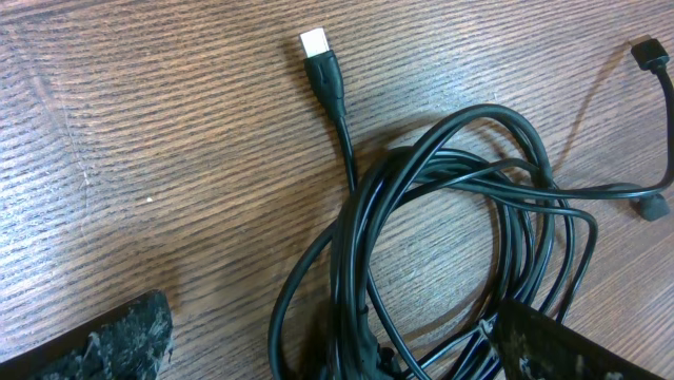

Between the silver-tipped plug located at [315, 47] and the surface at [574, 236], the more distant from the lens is the surface at [574, 236].
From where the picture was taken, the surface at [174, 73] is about 9.9 centimetres away.
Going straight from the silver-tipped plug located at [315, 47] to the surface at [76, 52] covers 6.5 centimetres.
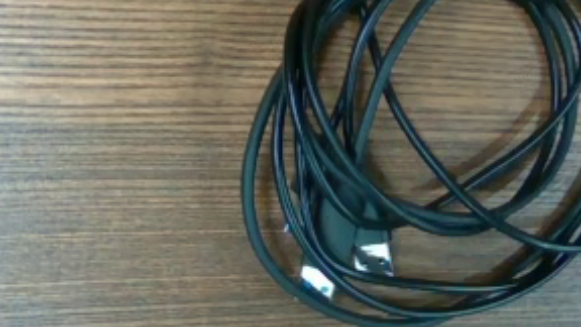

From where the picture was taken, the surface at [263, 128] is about 19.8 centimetres away.
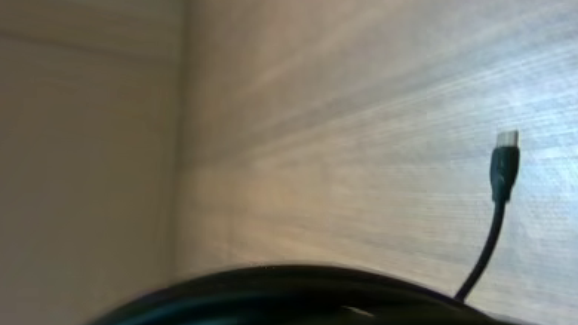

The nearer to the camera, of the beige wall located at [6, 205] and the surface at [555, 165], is the surface at [555, 165].
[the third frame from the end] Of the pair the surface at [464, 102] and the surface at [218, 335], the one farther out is the surface at [464, 102].
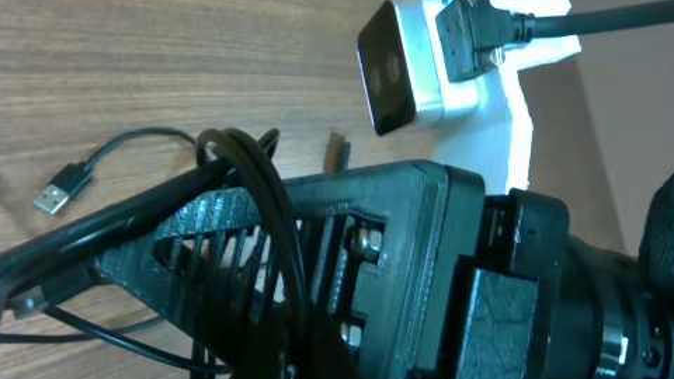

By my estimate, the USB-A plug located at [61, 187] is 23.4 centimetres from the camera.
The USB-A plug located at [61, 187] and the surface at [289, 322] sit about 20.5 centimetres from each other.
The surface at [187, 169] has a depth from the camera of 28.8 centimetres.
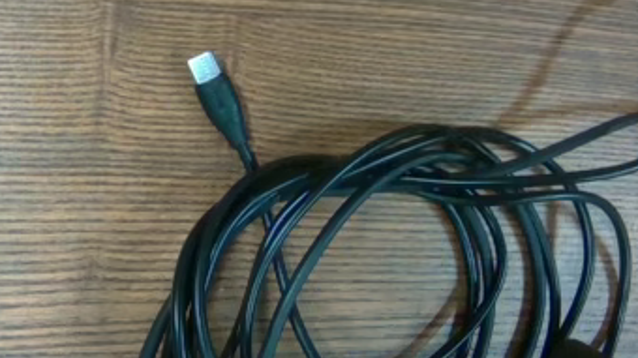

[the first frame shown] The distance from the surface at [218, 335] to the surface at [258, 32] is 9.8 centimetres.
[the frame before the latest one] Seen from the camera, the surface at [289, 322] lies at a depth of 8.6 centimetres.
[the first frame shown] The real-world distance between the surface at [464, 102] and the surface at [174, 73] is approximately 10.9 centimetres.
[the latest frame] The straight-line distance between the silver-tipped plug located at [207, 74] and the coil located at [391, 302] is 9.3 centimetres.
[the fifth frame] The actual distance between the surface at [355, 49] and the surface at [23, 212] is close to 11.2 centimetres.
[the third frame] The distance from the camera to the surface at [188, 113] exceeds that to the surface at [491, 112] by 50.1 centimetres.
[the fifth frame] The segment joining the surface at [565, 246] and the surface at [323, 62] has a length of 10.8 centimetres.
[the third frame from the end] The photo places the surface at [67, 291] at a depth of 70.1 centimetres.
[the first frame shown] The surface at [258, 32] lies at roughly 10.7 centimetres from the camera.
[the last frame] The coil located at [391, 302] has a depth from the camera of 20.1 centimetres.
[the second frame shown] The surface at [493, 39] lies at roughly 22.5 centimetres from the camera.
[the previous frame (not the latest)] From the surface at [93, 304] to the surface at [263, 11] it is 24.5 centimetres.
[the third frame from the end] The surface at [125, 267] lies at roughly 73.8 centimetres from the camera.
